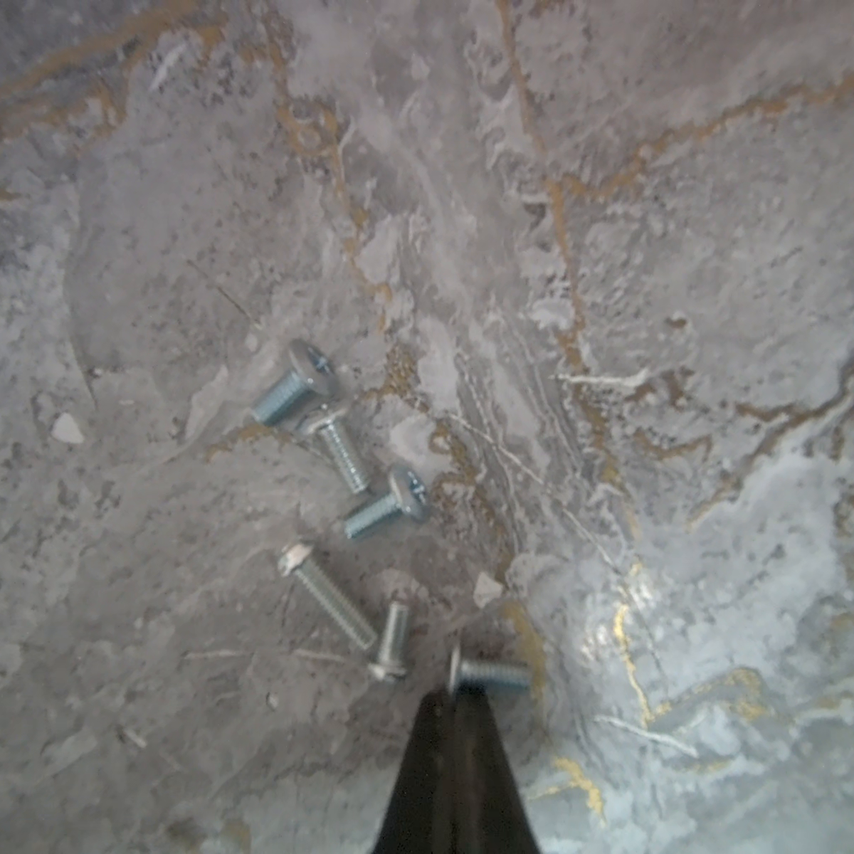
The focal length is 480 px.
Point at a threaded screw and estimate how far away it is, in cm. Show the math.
Location: (472, 674)
Opposite edges: (450, 667), (518, 690)
Size in the image = sqrt((518 - 450)^2 + (690 - 667)^2) = 72 px
Real size ≈ 1.4 cm
Distance from the camera = focal length * real size / size in the image = 480 * 1.4 / 72 = 9.3 cm
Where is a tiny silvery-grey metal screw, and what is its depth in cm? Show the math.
Location: (297, 561)
Opposite edges: (285, 549), (376, 637)
Size in the image = sqrt((376 - 285)^2 + (637 - 549)^2) = 127 px
Real size ≈ 2.3 cm
Distance from the camera = focal length * real size / size in the image = 480 * 2.3 / 127 = 8.7 cm
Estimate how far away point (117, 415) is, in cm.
8.7
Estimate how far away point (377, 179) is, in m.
0.09
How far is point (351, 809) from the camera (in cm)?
9.4
